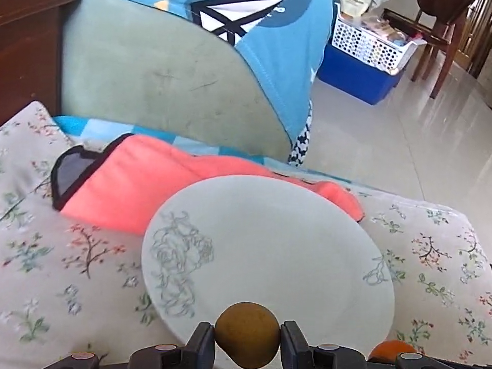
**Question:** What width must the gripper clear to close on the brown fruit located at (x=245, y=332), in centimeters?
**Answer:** Somewhere near 2.7 cm.

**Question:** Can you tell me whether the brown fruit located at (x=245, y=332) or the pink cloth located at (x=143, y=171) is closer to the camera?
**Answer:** Should be the brown fruit.

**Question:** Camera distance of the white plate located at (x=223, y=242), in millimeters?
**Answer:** The camera is 309 mm from the white plate located at (x=223, y=242).

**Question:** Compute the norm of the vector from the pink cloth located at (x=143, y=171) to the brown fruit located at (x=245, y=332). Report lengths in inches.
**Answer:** About 8.9 in, straight-line.

